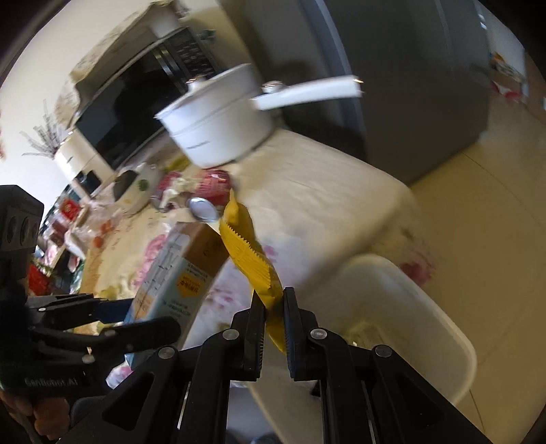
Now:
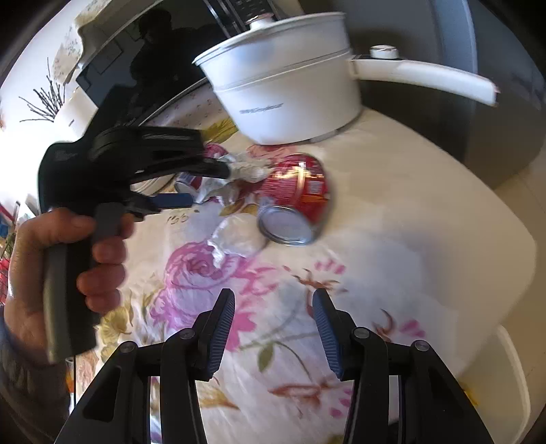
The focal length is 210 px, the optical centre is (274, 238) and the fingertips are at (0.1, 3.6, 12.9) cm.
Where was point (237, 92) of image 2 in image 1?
[183, 136]
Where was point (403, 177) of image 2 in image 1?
[283, 170]
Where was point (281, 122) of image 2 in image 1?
[212, 151]
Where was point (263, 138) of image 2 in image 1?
[204, 164]
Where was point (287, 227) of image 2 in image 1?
[204, 211]
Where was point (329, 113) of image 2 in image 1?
[242, 139]
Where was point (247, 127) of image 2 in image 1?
[194, 158]
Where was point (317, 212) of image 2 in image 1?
[220, 200]
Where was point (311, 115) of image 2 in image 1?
[230, 143]
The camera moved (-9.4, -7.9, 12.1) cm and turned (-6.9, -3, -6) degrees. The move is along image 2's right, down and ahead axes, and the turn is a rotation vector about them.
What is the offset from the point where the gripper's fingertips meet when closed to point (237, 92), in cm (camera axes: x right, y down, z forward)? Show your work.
Same point in image 1: (183, 136)
Lens distortion: too large to triangulate
Estimated depth: about 21.4 cm
Right of the camera: about -4.7 cm
Down from the camera: about -18.3 cm
From the fingertips = (right, down, depth) - fingertips = (-4.7, -18.3, 21.4) - (0.1, 3.6, 12.9) = (-4.8, -21.9, 8.5) cm
Between the fingers? no
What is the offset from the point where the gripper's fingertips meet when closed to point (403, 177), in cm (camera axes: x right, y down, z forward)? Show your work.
Same point in image 1: (283, 170)
Lens distortion: too large to triangulate
Estimated depth: about 18.8 cm
Right of the camera: about 13.9 cm
Down from the camera: about -6.5 cm
From the fingertips = (right, down, depth) - fingertips = (13.9, -6.5, 18.8) - (0.1, 3.6, 12.9) = (13.8, -10.1, 5.9) cm
Between the fingers? no
